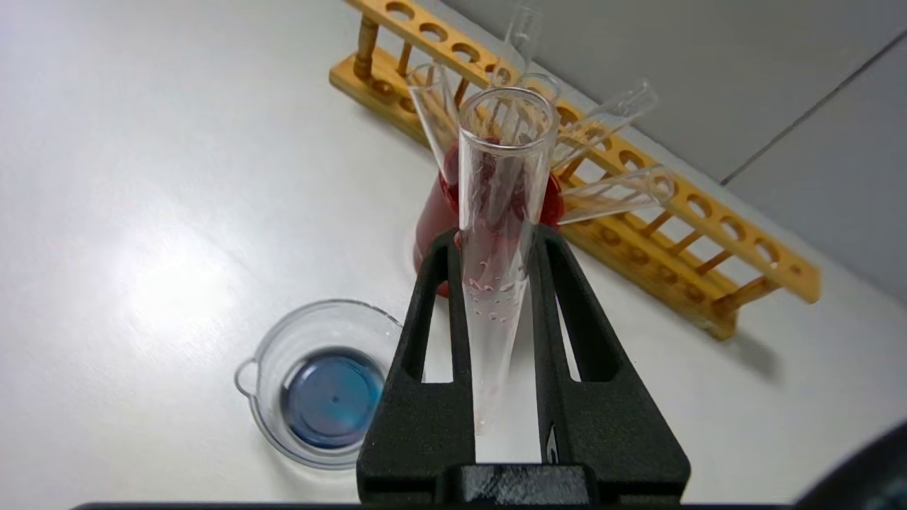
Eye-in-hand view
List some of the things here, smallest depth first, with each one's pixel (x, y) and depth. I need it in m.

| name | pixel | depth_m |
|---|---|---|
| glass bowl | [313, 385] | 0.267 |
| red cup | [439, 215] | 0.274 |
| wooden test tube rack | [631, 246] | 0.401 |

